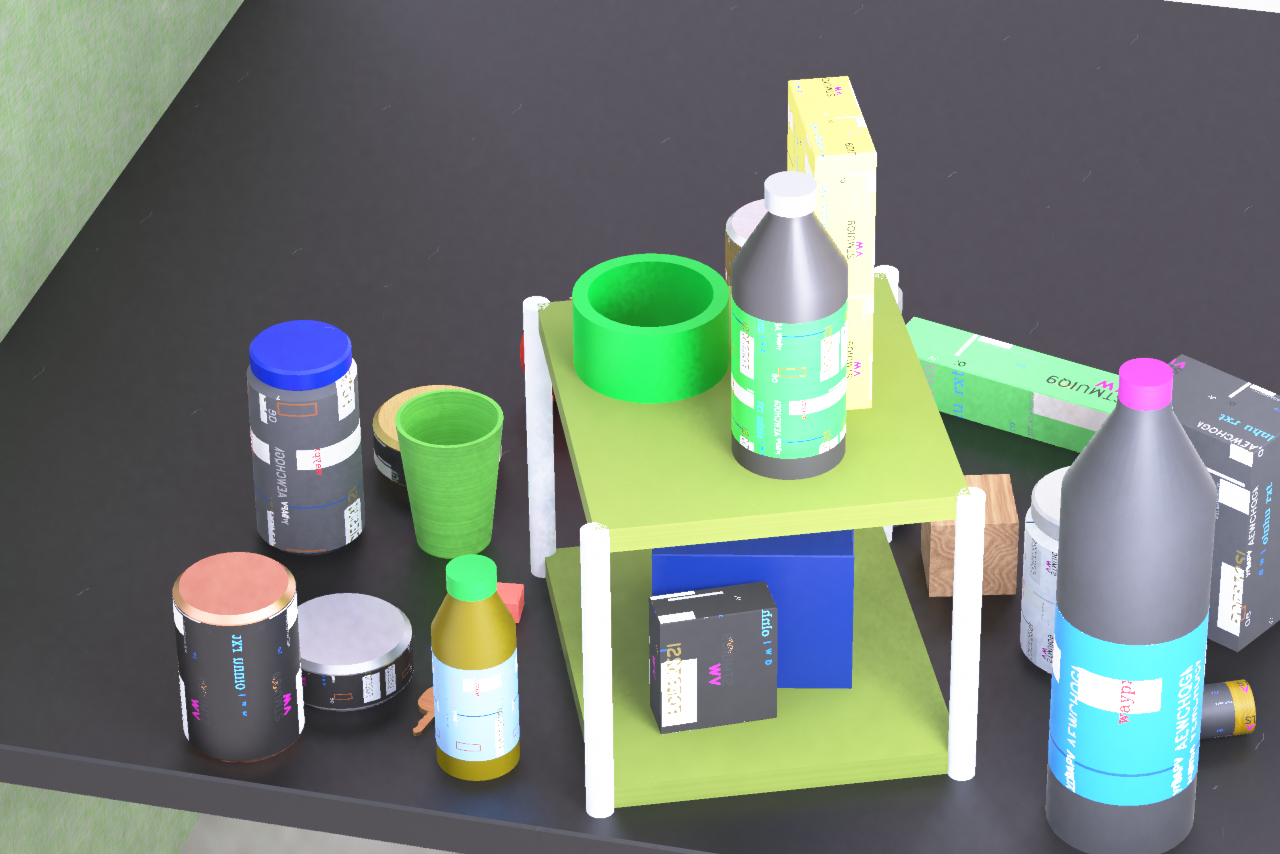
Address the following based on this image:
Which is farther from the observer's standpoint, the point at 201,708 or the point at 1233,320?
the point at 1233,320

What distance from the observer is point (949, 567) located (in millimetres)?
2830

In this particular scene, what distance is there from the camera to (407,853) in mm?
3658

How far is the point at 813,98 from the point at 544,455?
33.2 cm

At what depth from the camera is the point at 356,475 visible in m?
2.87

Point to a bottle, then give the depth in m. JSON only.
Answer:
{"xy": [475, 674], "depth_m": 2.644}

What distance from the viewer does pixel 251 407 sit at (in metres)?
2.84

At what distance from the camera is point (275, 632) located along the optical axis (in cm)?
266.0

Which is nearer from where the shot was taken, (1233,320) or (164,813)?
(1233,320)

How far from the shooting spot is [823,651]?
8.919 ft

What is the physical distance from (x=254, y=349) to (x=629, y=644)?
30.7 cm

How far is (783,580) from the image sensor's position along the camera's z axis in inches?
105.93

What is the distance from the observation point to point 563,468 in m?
2.97

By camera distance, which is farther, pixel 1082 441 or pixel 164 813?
pixel 164 813

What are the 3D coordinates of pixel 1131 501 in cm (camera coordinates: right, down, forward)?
(27.5, 4.2, 249.0)

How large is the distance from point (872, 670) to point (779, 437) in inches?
9.16

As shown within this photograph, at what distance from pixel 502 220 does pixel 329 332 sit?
1.375 feet

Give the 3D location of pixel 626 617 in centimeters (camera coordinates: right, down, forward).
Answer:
(-0.8, 12.0, 280.0)
